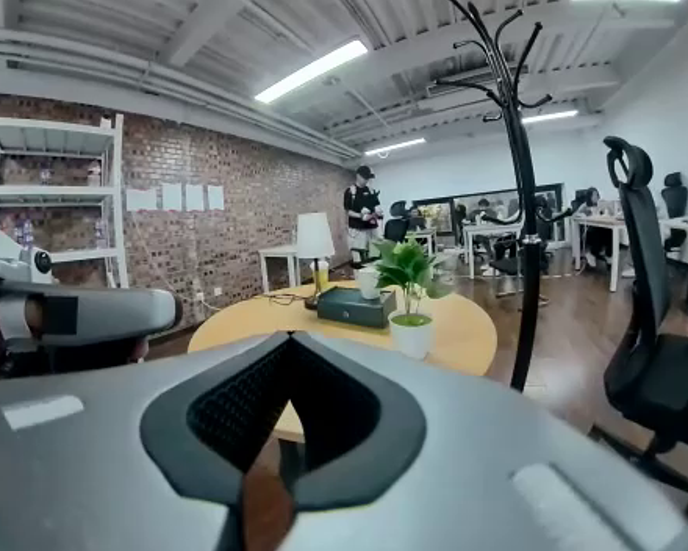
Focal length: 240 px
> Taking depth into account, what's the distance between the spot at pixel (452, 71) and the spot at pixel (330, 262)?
About 3.85m.
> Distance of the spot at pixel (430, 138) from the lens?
Depth: 4.44m.
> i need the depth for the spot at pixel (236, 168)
About 2.62m from the camera.
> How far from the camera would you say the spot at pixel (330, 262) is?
It's 4.81m away.
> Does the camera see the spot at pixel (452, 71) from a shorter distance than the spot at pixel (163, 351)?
No.
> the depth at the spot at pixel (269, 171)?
I'd say 3.15m.
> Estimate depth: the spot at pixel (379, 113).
The depth is 3.21m.
